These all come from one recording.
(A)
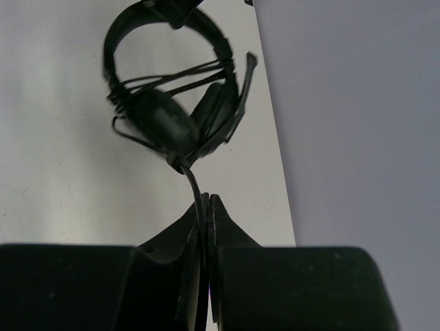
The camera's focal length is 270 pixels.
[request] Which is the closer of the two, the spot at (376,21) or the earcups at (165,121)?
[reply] earcups at (165,121)
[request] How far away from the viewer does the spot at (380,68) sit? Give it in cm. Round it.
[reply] 51
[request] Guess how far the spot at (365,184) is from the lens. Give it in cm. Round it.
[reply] 55
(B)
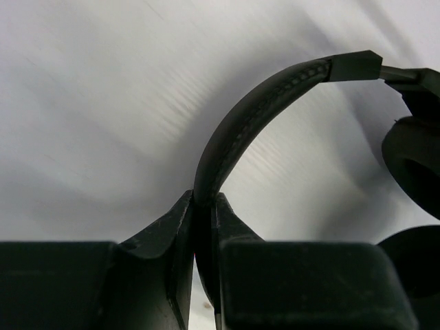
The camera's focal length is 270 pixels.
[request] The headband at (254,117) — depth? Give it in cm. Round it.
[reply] 12
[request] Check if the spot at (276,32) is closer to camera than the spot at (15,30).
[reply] no
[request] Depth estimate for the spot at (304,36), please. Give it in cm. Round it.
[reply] 15
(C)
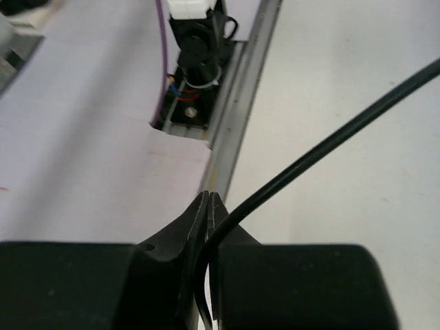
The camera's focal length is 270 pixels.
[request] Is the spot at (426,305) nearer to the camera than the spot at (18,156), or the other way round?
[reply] spot at (426,305)
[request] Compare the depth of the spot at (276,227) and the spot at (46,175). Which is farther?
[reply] spot at (46,175)
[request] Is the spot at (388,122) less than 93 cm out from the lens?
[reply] yes
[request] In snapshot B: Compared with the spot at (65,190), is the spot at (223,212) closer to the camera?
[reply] yes
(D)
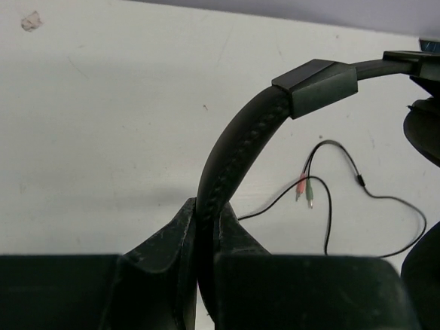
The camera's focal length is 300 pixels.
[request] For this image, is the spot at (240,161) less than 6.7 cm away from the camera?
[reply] no
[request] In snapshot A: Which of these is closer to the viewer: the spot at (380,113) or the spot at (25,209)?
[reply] spot at (25,209)
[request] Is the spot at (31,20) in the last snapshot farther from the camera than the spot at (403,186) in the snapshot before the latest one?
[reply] yes
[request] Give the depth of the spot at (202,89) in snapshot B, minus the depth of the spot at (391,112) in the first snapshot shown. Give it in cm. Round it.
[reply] -37
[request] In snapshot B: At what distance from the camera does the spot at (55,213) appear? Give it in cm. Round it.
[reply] 13
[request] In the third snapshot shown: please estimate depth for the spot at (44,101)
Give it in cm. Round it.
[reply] 55
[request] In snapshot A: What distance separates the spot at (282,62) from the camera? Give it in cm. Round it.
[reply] 68
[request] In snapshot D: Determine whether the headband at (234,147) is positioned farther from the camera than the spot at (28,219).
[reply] no
